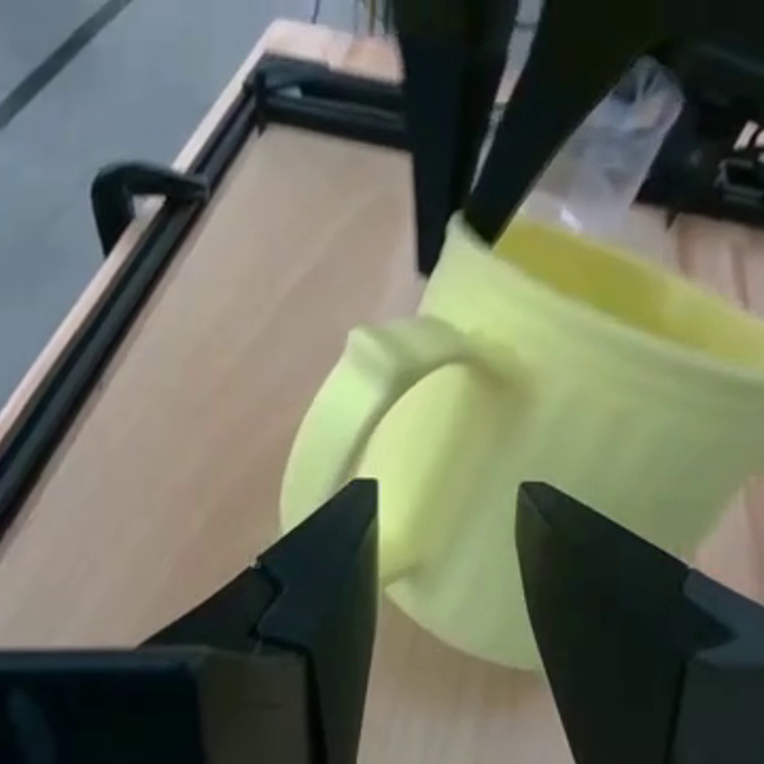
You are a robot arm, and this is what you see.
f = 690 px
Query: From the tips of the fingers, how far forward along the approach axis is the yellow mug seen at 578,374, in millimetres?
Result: 20 mm
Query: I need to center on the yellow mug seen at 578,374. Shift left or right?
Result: Right
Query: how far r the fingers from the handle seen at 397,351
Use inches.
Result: 1 in
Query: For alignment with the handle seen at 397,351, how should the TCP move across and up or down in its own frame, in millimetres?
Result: 9 mm left, 23 mm up
